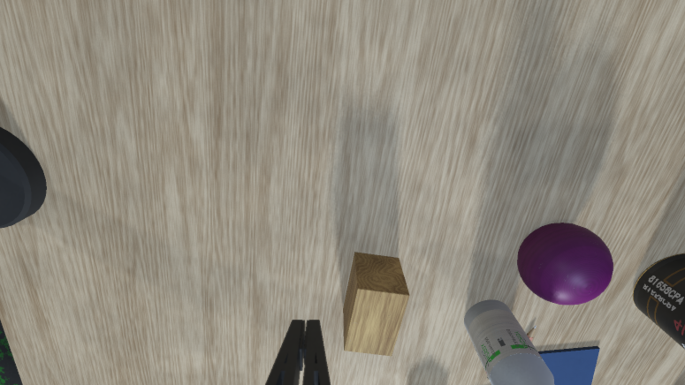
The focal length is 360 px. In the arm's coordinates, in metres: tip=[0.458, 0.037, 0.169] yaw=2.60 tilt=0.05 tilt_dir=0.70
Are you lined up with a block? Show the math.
Block: at (374, 304)
Spot straight below the gripper: (322, 184)
Error right in the picture ≈ 0.045 m
Error up in the picture ≈ -0.082 m
Picture right, in the arm's axes = (cos(yaw), sin(yaw)) = (cos(2.60), sin(2.60)) = (-0.857, 0.516)
Picture up, in the arm's axes = (-sin(yaw), cos(yaw)) = (-0.516, -0.857)
Move = error right × picture right + error up × picture up = 0.045 × (-0.857, 0.516) + (-0.082) × (-0.516, -0.857) = (0.004, 0.093) m
Target = tip + move = (0.458, 0.037) + (0.004, 0.093) = (0.462, 0.130) m
Length of the move = √(0.004² + 0.093²) = 0.093 m
Lined up (within 0.02 m)? 0.093 ≥ 0.02, so no
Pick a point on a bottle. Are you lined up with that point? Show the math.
Bottle: at (513, 363)
Spot straight below the gripper: (322, 184)
Error right in the picture ≈ 0.159 m
Error up in the picture ≈ -0.124 m
Picture right, in the arm's axes = (cos(yaw), sin(yaw)) = (cos(2.60), sin(2.60)) = (-0.857, 0.516)
Picture up, in the arm's axes = (-sin(yaw), cos(yaw)) = (-0.516, -0.857)
Move = error right × picture right + error up × picture up = 0.159 × (-0.857, 0.516) + (-0.124) × (-0.516, -0.857) = (-0.072, 0.188) m
Target = tip + move = (0.458, 0.037) + (-0.072, 0.188) = (0.386, 0.225) m
Length of the move = √((-0.072)² + 0.188²) = 0.201 m
Lined up (within 0.02 m)? 0.201 ≥ 0.02, so no
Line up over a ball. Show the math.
Ball: at (565, 263)
Spot straight below the gripper: (322, 184)
Error right in the picture ≈ 0.188 m
Error up in the picture ≈ -0.039 m
Picture right, in the arm's axes = (cos(yaw), sin(yaw)) = (cos(2.60), sin(2.60)) = (-0.857, 0.516)
Picture up, in the arm's axes = (-sin(yaw), cos(yaw)) = (-0.516, -0.857)
Move = error right × picture right + error up × picture up = 0.188 × (-0.857, 0.516) + (-0.039) × (-0.516, -0.857) = (-0.141, 0.130) m
Target = tip + move = (0.458, 0.037) + (-0.141, 0.130) = (0.317, 0.167) m
Length of the move = √((-0.141)² + 0.130²) = 0.192 m
Lined up to begin with (within 0.02 m)? 0.192 ≥ 0.02, so no
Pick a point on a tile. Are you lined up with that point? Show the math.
Tile: at (572, 369)
Spot straight below the gripper: (322, 184)
Error right in the picture ≈ 0.278 m
Error up in the picture ≈ -0.211 m
Picture right, in the arm's axes = (cos(yaw), sin(yaw)) = (cos(2.60), sin(2.60)) = (-0.857, 0.516)
Picture up, in the arm's axes = (-sin(yaw), cos(yaw)) = (-0.516, -0.857)
Move = error right × picture right + error up × picture up = 0.278 × (-0.857, 0.516) + (-0.211) × (-0.516, -0.857) = (-0.129, 0.324) m
Target = tip + move = (0.458, 0.037) + (-0.129, 0.324) = (0.329, 0.361) m
Length of the move = √((-0.129)² + 0.324²) = 0.349 m
Lined up (within 0.02 m)? 0.349 ≥ 0.02, so no
